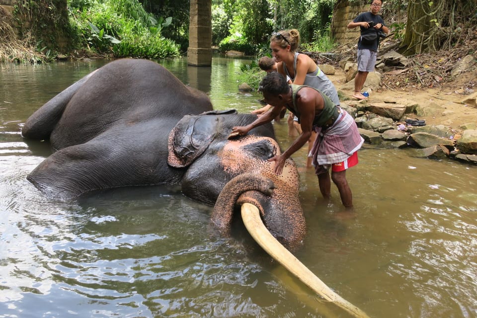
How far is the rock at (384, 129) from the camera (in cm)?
609.8
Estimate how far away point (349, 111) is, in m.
6.77
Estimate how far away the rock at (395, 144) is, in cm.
566.4
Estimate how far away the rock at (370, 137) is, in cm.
586.5
